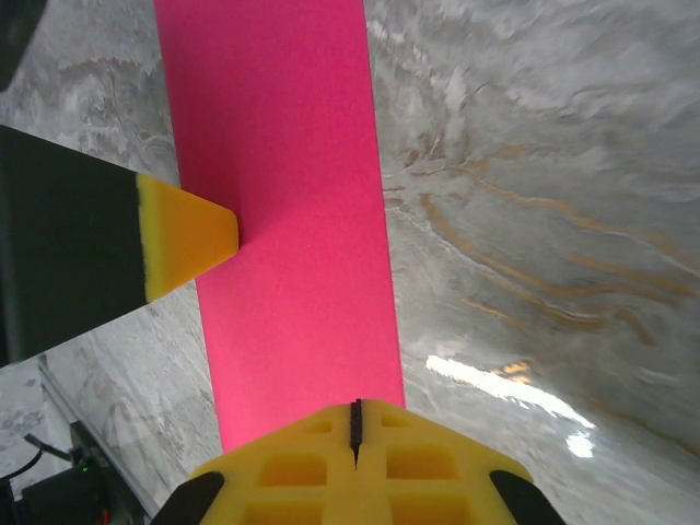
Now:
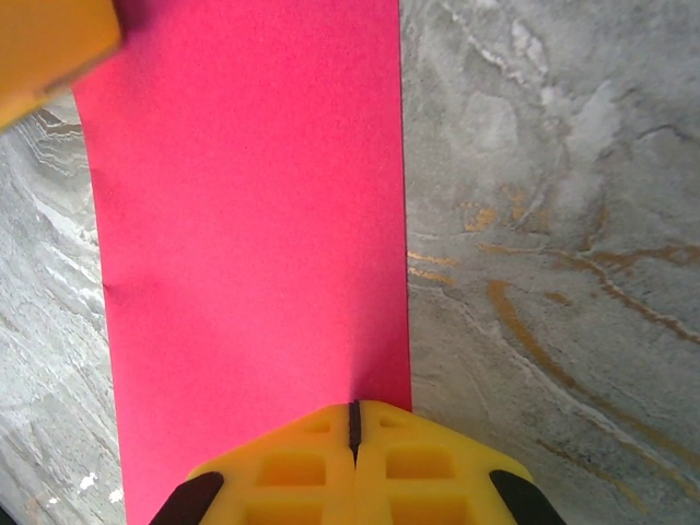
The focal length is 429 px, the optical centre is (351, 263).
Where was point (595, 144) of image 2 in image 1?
[457, 101]
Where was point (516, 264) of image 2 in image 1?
[432, 180]
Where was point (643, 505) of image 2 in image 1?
[523, 330]
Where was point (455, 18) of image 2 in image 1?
[388, 50]
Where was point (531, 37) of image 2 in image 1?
[421, 53]
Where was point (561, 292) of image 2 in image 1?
[456, 191]
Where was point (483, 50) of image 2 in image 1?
[402, 64]
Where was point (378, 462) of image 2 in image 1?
on the gripper
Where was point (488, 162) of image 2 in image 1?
[411, 123]
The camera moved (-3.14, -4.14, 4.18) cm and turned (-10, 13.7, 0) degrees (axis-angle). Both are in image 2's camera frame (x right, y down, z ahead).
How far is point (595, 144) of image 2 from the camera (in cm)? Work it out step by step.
Match in image 1: (457, 101)
Lens distortion: small
Corrected for the turn = (457, 101) rotated by (10, -13.7, 0) degrees = (357, 15)
Disparity in x = 357 − 595 = -238 px
Pixels from centre = 357 − 351 = 6 px
Depth = (focal length × move right − pixels from centre × move ahead) ÷ disparity = (429 × (-3.14) − 6 × 4.18) ÷ (-238) = (-1347.06 − 25.08) ÷ (-238) = -1372.14 ÷ (-238) = 5.8 cm
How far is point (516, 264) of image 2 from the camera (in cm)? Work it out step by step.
Match in image 1: (432, 180)
Lens distortion: small
Corrected for the turn = (432, 180) rotated by (10, -13.7, 0) degrees = (330, 101)
Disparity in x = 330 − 516 = -186 px
Pixels from centre = 330 − 351 = -21 px
Depth = (focal length × move right − pixels from centre × move ahead) ÷ disparity = (429 × (-3.14) − (-21) × 4.18) ÷ (-186) = (-1347.06 − (-87.78)) ÷ (-186) = -1259.28 ÷ (-186) = 6.8 cm
